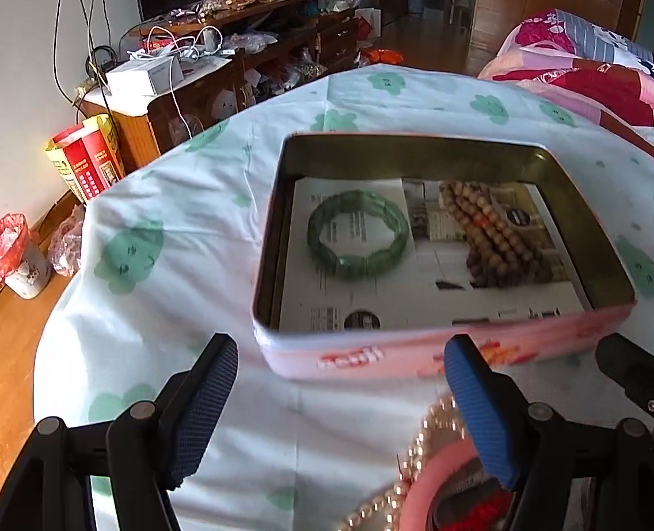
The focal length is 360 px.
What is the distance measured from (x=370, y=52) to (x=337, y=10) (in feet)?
1.989

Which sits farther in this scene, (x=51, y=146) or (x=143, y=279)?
(x=51, y=146)

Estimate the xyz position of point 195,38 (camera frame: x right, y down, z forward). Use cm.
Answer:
(-44.9, -74.7, 94.4)

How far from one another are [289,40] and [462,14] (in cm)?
333.7

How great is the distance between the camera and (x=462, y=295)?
193 mm

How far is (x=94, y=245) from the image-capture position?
201 millimetres

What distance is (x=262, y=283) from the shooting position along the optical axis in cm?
15.1

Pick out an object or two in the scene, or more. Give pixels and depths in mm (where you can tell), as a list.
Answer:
- green bangle [359, 233]
- pearl necklace [388, 506]
- pink tin [394, 356]: 146 mm
- red bag [14, 259]
- cloth-covered table [152, 207]: 231 mm
- cluttered wooden cabinet [232, 40]: 1070 mm

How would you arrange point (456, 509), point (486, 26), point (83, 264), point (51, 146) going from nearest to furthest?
point (456, 509) < point (83, 264) < point (51, 146) < point (486, 26)

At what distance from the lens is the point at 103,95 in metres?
0.892

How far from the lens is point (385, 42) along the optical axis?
7.566 feet

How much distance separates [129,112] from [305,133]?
0.943 m

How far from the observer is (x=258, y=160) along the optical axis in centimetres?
26.9

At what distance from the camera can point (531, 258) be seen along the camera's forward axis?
0.598ft

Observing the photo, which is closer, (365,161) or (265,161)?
(365,161)

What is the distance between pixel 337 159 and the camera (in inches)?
9.49

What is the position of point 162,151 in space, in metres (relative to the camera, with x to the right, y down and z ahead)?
(-0.512, -0.345, 0.971)
